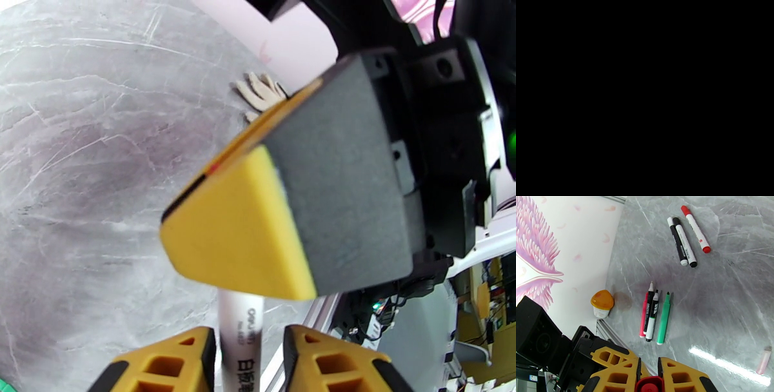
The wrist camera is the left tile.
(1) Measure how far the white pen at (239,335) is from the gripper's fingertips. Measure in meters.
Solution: roughly 0.015 meters
